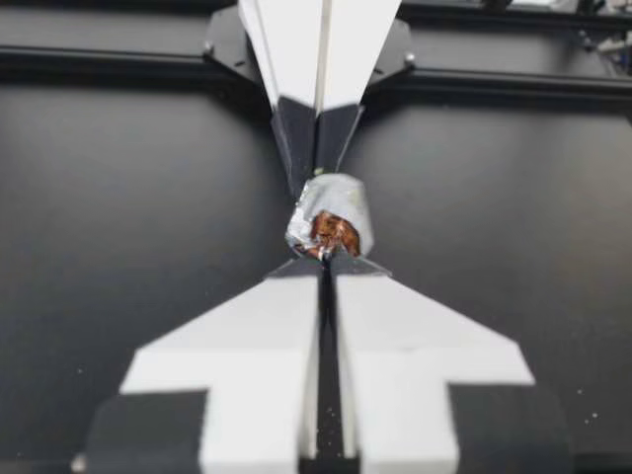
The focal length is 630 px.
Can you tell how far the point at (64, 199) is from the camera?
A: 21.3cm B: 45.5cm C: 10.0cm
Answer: B
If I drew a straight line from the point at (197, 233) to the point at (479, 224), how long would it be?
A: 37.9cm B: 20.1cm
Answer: B
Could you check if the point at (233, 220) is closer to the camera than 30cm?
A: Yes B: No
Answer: B
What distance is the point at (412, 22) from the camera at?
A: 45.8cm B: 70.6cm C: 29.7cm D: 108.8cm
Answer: B
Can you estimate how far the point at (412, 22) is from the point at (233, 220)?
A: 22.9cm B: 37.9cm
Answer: B
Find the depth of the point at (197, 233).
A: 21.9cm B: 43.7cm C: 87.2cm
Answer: B
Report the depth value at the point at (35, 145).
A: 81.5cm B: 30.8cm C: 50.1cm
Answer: C
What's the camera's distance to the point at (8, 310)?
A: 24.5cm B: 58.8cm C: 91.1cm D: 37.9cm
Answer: D
